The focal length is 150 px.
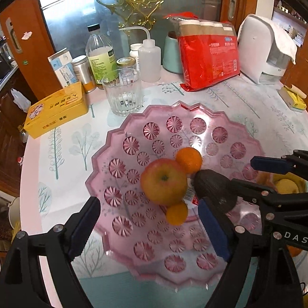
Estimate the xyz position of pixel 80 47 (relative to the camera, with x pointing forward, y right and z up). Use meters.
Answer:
(0.314, -0.218, 0.332)

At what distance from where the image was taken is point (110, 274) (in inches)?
6.38

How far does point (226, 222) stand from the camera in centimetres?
7.7

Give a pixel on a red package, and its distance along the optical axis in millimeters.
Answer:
(208, 54), 292 millimeters

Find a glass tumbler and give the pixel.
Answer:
(123, 95)

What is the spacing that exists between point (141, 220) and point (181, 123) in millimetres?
173

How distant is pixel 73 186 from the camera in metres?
0.237

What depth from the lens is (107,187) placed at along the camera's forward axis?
18.7cm

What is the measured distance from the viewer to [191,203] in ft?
0.721

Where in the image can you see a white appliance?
(264, 47)

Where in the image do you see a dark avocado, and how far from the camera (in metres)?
[216,189], 0.180 metres

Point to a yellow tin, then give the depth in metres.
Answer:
(57, 109), 0.281 metres

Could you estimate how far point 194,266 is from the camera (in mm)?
135

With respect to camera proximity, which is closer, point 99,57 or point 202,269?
point 202,269

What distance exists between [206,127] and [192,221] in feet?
0.531

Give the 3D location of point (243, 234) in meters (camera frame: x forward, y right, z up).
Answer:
(0.063, 0.052, -0.046)

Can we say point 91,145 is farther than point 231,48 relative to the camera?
No

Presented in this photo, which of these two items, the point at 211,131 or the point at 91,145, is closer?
the point at 211,131

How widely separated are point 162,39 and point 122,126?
38.5 centimetres

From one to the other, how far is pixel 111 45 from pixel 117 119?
210 millimetres

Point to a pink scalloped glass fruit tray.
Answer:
[125,147]

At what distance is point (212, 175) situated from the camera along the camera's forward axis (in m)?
0.197

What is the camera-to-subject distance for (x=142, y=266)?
127 mm
